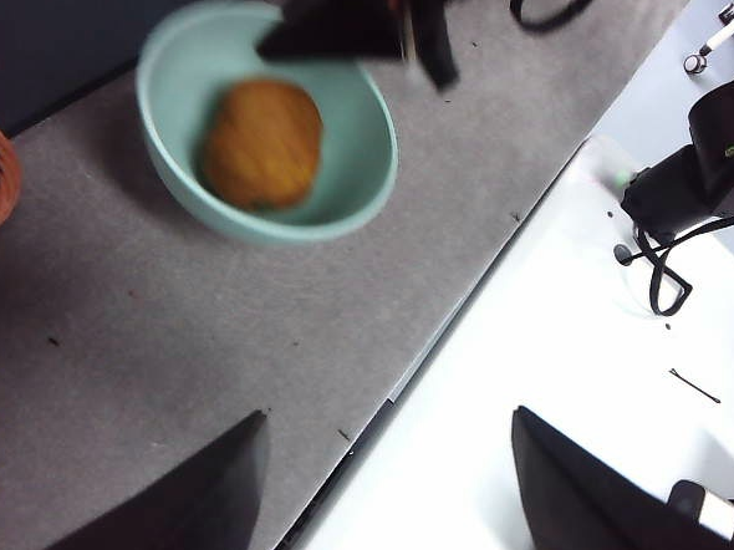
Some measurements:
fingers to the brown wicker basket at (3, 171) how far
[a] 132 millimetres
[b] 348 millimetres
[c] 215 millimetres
c
